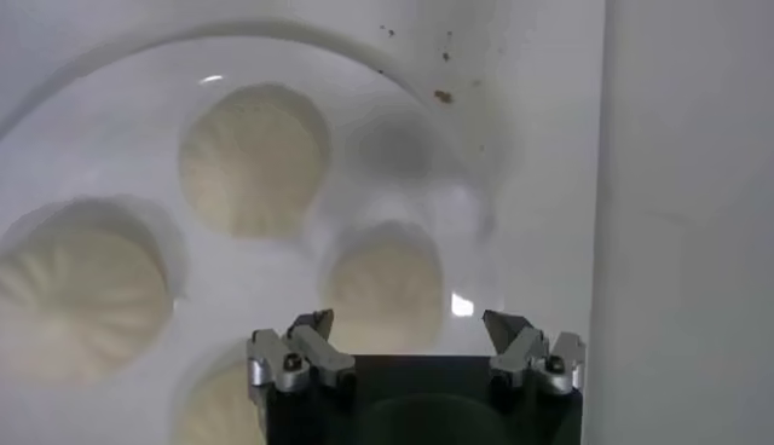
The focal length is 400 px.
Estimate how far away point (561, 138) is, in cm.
32.2
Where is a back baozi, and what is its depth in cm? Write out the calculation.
Location: (387, 284)
Opposite edges: (324, 297), (442, 297)
Span in pixels = 442 − 324 = 118 px
True span ≈ 8.4 cm
Depth = focal length × true span ÷ span in pixels = 400 × 8.4 ÷ 118 = 28.5 cm
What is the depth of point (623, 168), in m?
0.33
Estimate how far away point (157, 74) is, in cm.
21.4
